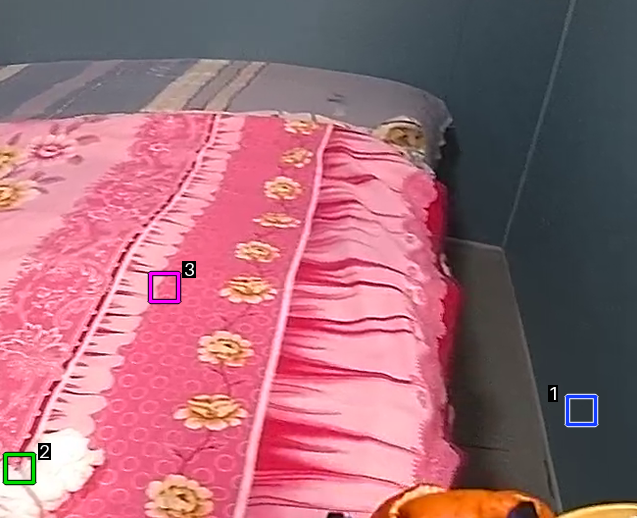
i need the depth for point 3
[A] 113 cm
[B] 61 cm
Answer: B
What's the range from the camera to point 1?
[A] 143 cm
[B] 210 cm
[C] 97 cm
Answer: C
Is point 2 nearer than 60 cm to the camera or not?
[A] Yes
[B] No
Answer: A
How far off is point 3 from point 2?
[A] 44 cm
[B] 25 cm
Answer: B
